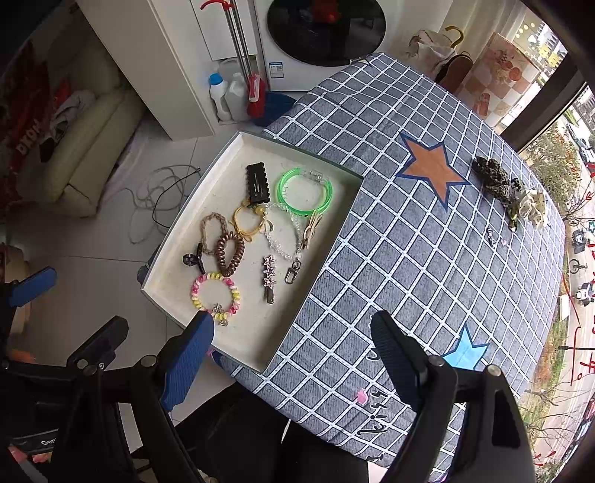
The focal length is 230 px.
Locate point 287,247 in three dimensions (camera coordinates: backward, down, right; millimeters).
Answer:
(-310, -8, -5)

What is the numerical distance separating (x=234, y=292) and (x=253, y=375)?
11.9 cm

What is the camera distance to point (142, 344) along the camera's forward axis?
83.8 centimetres

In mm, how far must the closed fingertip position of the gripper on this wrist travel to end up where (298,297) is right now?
166

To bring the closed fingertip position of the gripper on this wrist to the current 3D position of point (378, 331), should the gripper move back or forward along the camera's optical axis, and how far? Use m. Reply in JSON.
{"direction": "back", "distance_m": 0.024}

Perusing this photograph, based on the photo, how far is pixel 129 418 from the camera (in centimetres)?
74.0

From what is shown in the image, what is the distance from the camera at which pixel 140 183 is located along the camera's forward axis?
1.001m

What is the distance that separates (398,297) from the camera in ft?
0.959

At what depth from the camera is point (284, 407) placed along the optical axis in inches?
10.58

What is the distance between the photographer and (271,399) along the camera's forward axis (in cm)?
27.2

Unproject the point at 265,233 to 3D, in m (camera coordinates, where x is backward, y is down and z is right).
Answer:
(-0.314, -0.027, -0.036)

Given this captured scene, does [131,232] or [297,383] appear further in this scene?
[131,232]

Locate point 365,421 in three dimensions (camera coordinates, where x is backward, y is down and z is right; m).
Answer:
(-0.255, 0.245, 0.108)

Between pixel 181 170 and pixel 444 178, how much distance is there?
3.608ft

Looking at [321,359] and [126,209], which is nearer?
[321,359]

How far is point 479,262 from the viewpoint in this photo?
29.3 centimetres

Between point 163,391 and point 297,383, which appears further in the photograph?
point 297,383

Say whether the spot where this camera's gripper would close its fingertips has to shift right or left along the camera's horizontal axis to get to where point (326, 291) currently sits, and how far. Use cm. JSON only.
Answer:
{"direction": "right", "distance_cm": 4.6}

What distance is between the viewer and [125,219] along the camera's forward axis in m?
0.966

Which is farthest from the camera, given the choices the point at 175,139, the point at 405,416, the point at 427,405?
the point at 175,139

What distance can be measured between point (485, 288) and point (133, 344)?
127.9cm

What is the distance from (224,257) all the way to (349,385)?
24.8cm

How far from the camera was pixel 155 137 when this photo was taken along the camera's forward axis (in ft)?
3.485

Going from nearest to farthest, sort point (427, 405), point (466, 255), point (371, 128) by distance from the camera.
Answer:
point (427, 405) → point (466, 255) → point (371, 128)

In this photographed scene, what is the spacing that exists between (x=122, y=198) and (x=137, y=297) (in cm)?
56.3

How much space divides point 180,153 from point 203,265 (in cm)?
100.9

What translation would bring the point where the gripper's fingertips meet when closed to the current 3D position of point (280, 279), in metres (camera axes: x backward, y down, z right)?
(-0.173, -0.002, -0.015)
